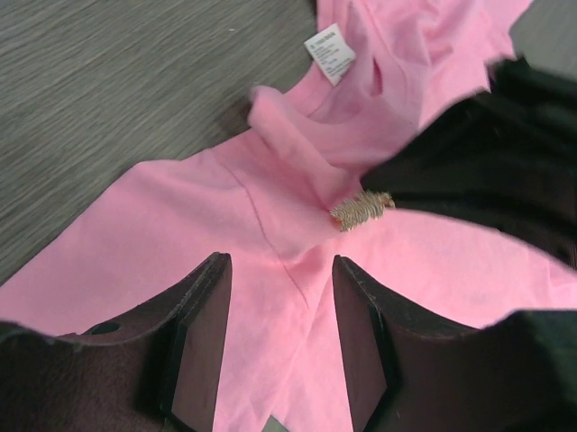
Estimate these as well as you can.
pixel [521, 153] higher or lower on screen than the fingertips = higher
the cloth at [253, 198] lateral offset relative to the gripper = left: 21 millimetres
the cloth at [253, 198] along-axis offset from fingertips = 87 millimetres
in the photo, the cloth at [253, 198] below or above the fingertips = above
